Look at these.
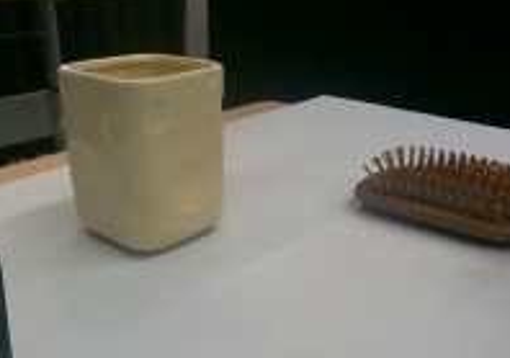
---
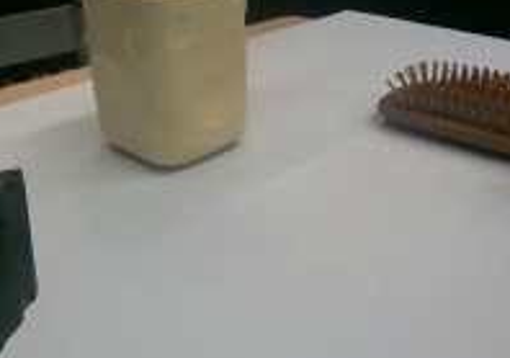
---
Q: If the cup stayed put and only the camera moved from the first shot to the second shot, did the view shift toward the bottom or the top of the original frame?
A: the bottom
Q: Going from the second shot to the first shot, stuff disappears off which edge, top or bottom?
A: bottom
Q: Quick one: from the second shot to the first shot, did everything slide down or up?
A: down
